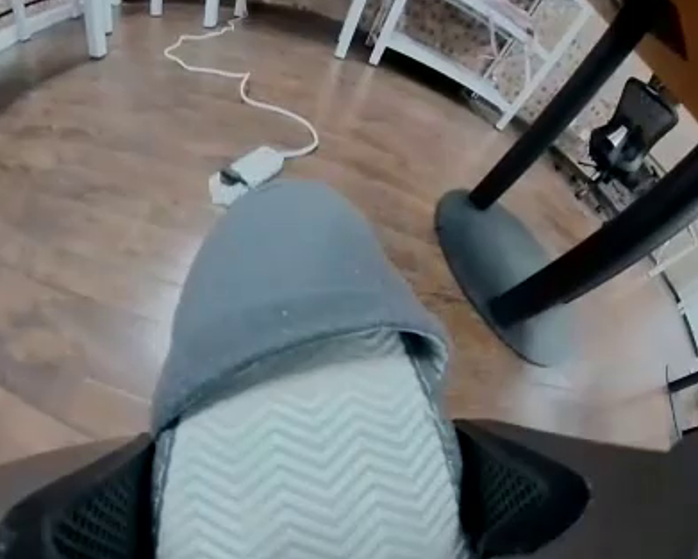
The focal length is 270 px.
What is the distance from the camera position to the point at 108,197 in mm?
416

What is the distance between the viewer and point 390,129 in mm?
1002

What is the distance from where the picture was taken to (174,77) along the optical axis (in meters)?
0.715

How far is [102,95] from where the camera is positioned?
55.2 cm

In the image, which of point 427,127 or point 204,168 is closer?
point 204,168

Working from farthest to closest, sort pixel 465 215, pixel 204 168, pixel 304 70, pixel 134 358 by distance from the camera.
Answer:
pixel 304 70 → pixel 465 215 → pixel 204 168 → pixel 134 358

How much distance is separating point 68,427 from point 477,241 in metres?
0.977

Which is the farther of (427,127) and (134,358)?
(427,127)

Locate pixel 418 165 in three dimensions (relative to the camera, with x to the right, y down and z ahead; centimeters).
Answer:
(25.0, -39.9, 92.1)

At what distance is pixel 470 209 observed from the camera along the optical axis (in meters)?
0.843

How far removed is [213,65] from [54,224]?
919 mm

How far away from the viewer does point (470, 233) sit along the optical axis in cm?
77.0

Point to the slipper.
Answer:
(300, 293)

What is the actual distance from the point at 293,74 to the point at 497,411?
1.383m

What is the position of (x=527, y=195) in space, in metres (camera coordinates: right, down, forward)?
(0.819, -0.384, 1.136)

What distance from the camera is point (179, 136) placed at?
0.575m

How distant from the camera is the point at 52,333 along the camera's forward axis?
0.264 m

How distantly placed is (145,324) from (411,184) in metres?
0.793
